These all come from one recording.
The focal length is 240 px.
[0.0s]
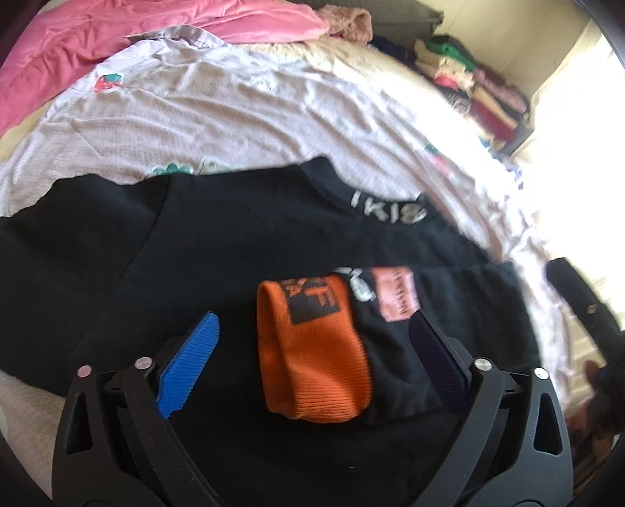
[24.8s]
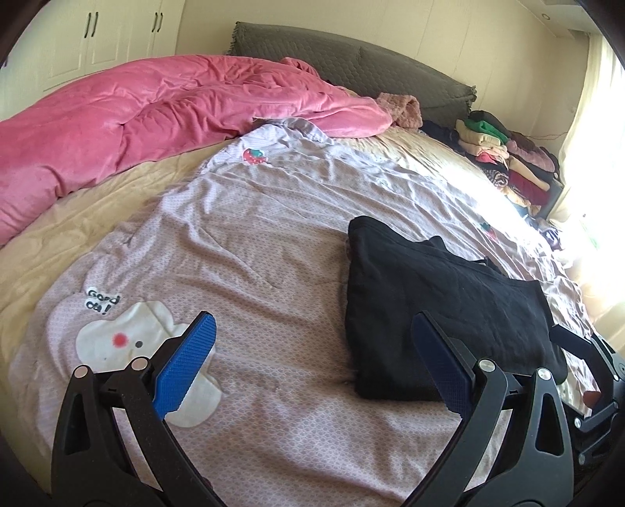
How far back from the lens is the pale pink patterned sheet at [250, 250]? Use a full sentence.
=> Measured from the camera, the pale pink patterned sheet at [250, 250] is 26.5 centimetres away.
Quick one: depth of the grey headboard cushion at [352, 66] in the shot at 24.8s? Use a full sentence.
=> The grey headboard cushion at [352, 66] in the shot at 24.8s has a depth from the camera of 150.1 centimetres.
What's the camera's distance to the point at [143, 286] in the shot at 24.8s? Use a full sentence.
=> The camera is separated from the point at [143, 286] in the shot at 24.8s by 19.8 centimetres.
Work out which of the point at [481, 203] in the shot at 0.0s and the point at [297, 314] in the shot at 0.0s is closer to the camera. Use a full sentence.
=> In the comparison between the point at [481, 203] in the shot at 0.0s and the point at [297, 314] in the shot at 0.0s, the closer to the camera is the point at [297, 314] in the shot at 0.0s.
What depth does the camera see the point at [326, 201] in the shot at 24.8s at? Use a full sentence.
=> The distance from the camera to the point at [326, 201] in the shot at 24.8s is 38.2 centimetres.
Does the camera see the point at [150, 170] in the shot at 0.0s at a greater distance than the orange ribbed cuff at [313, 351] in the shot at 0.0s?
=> yes
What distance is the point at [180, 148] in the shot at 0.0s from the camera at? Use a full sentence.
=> By my estimate, the point at [180, 148] in the shot at 0.0s is 18.1 centimetres from the camera.
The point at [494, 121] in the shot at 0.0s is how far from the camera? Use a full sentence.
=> Seen from the camera, the point at [494, 121] in the shot at 0.0s lies at a depth of 117.1 centimetres.
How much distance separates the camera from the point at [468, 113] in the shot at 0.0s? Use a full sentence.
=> The distance between the lens and the point at [468, 113] in the shot at 0.0s is 116.8 centimetres.
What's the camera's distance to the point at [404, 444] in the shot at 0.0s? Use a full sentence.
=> The depth of the point at [404, 444] in the shot at 0.0s is 11.4 centimetres.
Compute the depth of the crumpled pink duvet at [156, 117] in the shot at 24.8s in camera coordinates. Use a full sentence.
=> The estimated depth of the crumpled pink duvet at [156, 117] in the shot at 24.8s from the camera is 43.4 centimetres.
